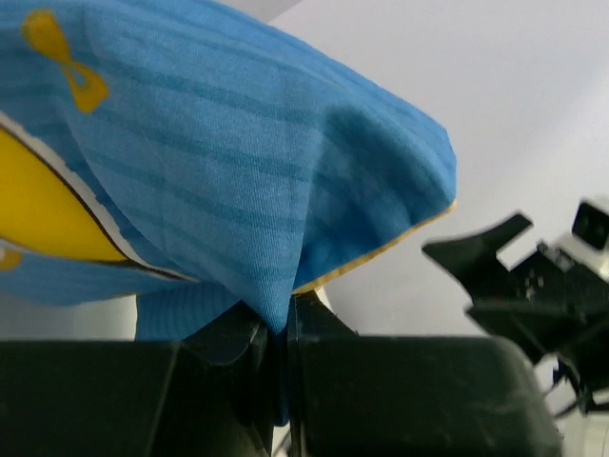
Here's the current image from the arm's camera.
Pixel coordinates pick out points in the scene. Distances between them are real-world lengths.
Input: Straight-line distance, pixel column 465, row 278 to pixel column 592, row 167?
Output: approx. 46.4 cm
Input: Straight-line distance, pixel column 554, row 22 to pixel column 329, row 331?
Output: approx. 81.8 cm
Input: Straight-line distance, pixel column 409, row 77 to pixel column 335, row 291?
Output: approx. 48.9 cm
